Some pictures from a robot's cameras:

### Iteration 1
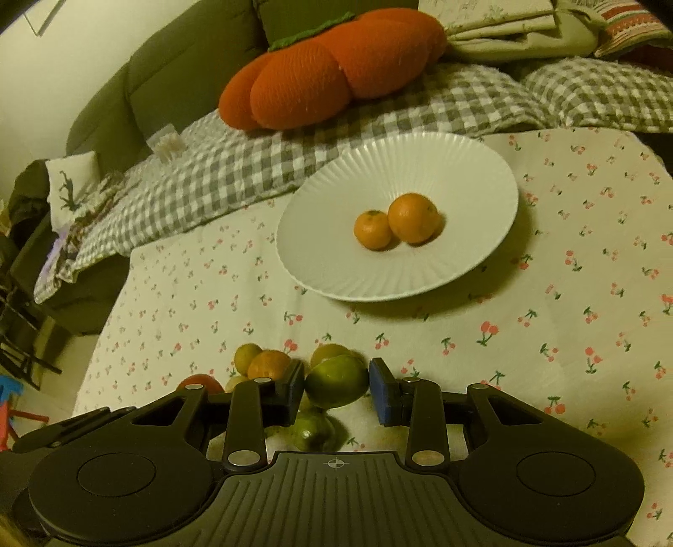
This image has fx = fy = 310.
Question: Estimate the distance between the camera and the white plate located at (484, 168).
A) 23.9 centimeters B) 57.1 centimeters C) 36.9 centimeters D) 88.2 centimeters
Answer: A


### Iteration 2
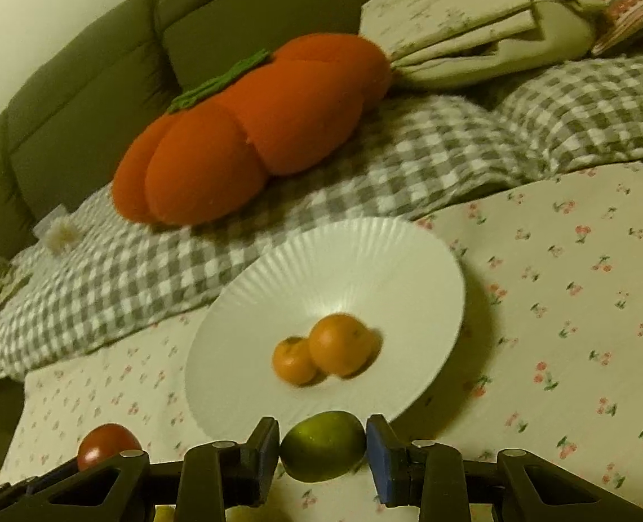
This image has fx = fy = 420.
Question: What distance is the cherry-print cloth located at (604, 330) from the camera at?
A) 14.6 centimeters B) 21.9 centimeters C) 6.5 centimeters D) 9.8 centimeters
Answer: B

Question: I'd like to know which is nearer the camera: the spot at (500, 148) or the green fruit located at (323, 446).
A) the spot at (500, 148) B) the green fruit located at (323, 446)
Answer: B

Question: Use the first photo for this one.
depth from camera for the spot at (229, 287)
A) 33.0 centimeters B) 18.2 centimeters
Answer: A

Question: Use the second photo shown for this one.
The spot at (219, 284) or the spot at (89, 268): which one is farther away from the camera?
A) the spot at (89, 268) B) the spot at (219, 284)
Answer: A


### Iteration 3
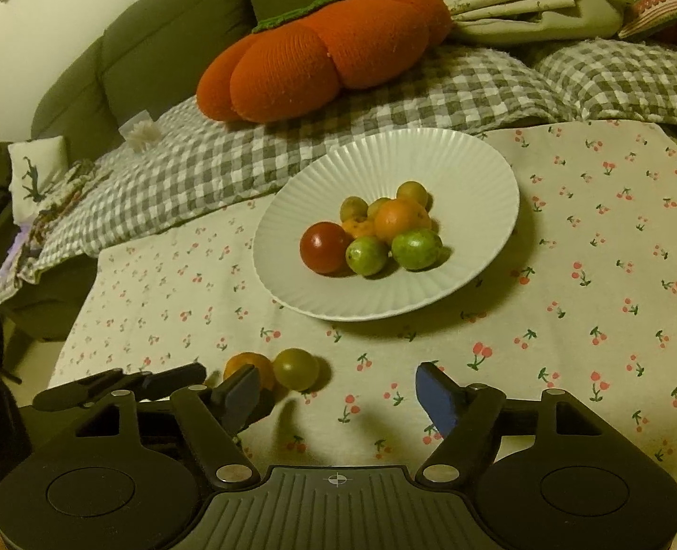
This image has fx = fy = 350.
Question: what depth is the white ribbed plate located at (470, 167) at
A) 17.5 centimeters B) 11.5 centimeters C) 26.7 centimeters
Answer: C

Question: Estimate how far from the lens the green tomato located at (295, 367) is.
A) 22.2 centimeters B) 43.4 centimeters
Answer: A

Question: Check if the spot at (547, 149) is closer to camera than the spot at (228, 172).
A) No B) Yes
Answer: B

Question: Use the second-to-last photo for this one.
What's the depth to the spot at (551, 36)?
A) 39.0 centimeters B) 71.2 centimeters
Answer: A

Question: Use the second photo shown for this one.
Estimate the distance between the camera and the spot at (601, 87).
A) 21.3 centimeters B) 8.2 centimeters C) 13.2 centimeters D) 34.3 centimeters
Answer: D

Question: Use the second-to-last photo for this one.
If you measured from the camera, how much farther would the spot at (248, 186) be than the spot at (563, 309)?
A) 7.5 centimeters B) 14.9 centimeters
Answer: B

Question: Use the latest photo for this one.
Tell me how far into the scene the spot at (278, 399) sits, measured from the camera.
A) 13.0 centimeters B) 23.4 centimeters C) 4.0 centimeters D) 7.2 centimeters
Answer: B

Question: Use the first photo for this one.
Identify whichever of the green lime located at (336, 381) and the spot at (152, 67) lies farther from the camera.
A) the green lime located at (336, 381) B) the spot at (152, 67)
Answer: B

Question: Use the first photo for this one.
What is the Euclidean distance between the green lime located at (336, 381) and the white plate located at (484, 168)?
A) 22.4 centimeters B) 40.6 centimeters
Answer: A

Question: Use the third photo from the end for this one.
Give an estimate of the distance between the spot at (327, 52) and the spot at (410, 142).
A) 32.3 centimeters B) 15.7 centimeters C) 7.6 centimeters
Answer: B

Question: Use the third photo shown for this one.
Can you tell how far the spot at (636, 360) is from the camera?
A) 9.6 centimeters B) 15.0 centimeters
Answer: B

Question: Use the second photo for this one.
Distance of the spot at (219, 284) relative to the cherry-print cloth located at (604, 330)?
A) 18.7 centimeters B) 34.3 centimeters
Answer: B

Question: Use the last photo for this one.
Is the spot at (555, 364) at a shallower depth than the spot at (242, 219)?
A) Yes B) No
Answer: A

